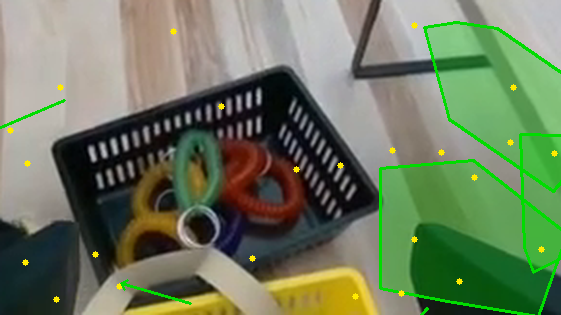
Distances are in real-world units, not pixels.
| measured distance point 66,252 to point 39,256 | 0.8 cm |
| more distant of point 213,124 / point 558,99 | point 213,124 |
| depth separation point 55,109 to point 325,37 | 6.8 cm |
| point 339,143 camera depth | 36.5 cm |
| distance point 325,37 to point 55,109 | 21.4 cm |
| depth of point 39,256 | 8.5 cm |
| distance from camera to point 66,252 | 9.4 cm |
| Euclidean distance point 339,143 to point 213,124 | 8.3 cm |
